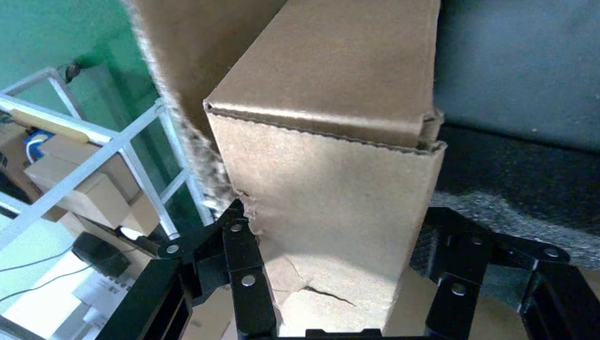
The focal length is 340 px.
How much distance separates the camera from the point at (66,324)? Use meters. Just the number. 2.01
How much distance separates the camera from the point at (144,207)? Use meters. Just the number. 1.28
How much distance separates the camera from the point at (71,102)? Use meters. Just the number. 1.63
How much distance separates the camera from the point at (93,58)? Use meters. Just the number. 1.55
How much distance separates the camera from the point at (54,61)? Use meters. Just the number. 1.70
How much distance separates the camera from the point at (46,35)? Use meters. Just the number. 1.58
